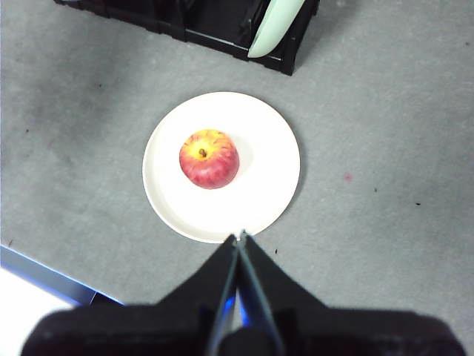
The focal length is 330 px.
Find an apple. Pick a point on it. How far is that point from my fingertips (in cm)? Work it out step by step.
Where the fingertips would meet: pixel (242, 241), depth ≈ 13.4 cm
Apple: pixel (209, 161), depth ≈ 39.0 cm
Forward = object depth − fingertip depth = 39.0 − 13.4 = 25.6 cm
Right of the fingertips ≈ -3.8 cm
Down from the fingertips ≈ -4.4 cm
Distance = √(forward² + right² + down²) = √(25.6² + (-3.8)² + (-4.4)²) = 26.3 cm
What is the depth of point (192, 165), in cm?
39.2
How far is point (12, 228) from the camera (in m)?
0.45
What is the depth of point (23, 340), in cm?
41.0
